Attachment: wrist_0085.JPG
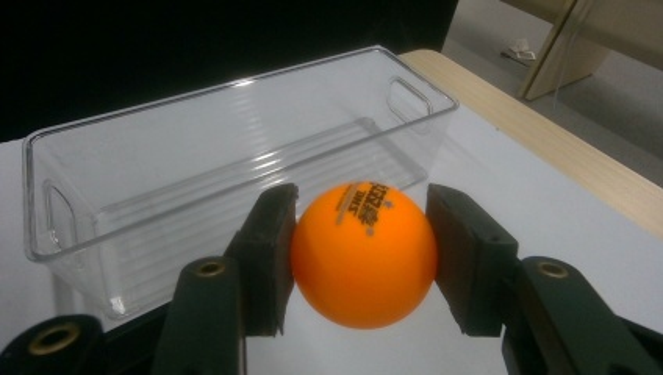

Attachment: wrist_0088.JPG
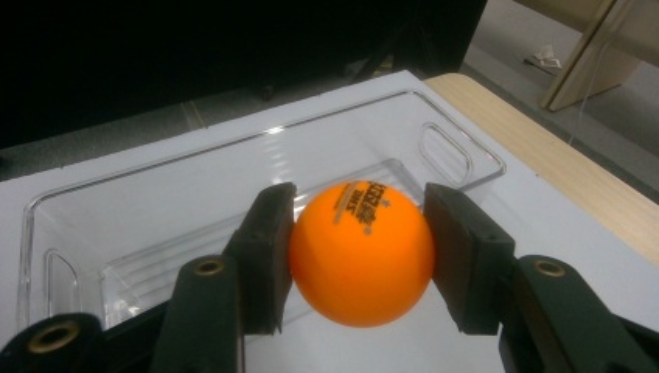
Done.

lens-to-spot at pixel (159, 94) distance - 42.7 in
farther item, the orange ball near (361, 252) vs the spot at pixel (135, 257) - The spot at pixel (135, 257)
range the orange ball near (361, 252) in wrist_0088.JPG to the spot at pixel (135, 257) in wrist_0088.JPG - 8.6 in
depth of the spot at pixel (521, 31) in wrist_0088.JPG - 80.3 in
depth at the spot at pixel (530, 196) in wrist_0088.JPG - 11.4 in
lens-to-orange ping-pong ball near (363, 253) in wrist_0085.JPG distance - 2.7 in
